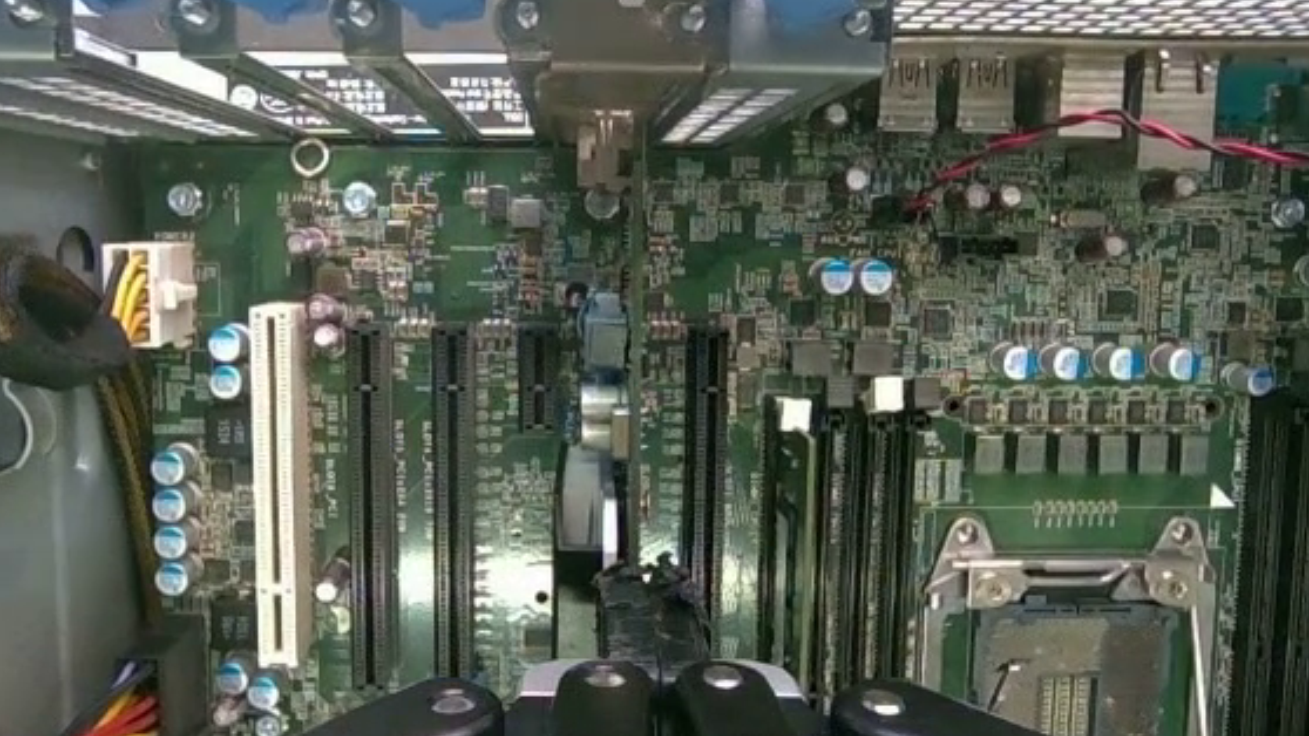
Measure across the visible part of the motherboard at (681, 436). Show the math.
True span ≈ 27.5 cm
Edge pixels: (156, 419), (1256, 456)
Span in the image = √((1256 - 156)² + (456 - 419)²) = 1101 px
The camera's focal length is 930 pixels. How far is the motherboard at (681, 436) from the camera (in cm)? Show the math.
Distance from the camera = focal length · true span / span in the image = 930 · 27.5 / 1101 = 23.2 cm
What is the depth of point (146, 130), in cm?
19.5
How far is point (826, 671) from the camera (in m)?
0.233
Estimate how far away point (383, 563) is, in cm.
22.8
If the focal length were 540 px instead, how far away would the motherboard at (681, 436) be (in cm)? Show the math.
Distance from the camera = focal length · true span / span in the image = 540 · 27.5 / 1101 = 13.5 cm
